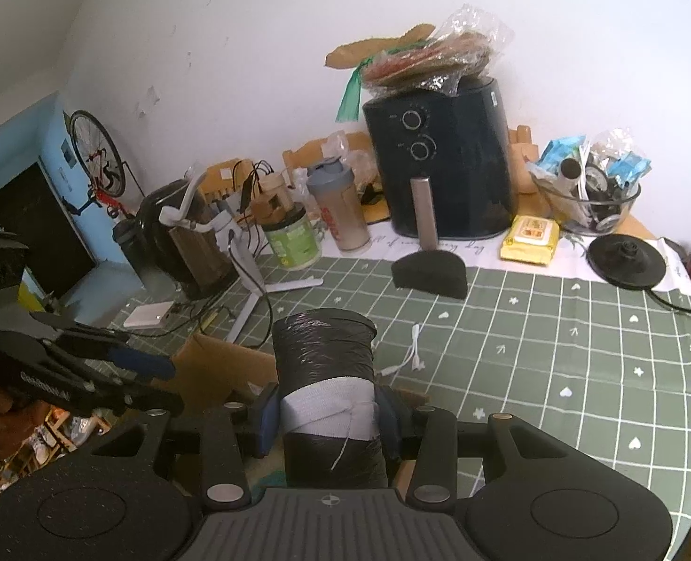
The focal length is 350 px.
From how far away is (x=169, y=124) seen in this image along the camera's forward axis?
1.465 m

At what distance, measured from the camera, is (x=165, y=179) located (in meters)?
1.770

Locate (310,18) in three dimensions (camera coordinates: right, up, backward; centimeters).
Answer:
(-9.5, 79.1, -84.0)

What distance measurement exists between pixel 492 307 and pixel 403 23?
75.8 cm

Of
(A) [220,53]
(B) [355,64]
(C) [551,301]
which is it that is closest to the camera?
(C) [551,301]

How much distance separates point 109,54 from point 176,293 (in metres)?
1.677

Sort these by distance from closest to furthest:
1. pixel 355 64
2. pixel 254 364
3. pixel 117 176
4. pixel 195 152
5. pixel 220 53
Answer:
1. pixel 254 364
2. pixel 355 64
3. pixel 220 53
4. pixel 195 152
5. pixel 117 176

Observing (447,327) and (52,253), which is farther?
(52,253)

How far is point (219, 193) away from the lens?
151.9cm

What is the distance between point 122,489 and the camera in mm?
48

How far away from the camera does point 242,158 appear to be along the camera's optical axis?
136.5 centimetres

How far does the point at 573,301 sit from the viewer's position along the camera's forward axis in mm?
435

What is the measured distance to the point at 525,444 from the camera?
0.074 m

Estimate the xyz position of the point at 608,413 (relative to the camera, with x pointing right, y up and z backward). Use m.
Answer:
(0.292, -0.137, -0.286)

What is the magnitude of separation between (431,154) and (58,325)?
21.96 inches

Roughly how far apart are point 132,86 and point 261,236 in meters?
1.382

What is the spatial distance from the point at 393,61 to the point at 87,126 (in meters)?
2.278

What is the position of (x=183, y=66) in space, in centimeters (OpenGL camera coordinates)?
(-66.9, 93.0, -118.5)

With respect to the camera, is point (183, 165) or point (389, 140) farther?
point (183, 165)

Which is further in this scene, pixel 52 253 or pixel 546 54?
pixel 52 253

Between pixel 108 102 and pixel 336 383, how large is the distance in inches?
94.85

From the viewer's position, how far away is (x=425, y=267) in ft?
1.768

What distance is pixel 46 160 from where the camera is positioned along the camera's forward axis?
3.153 metres
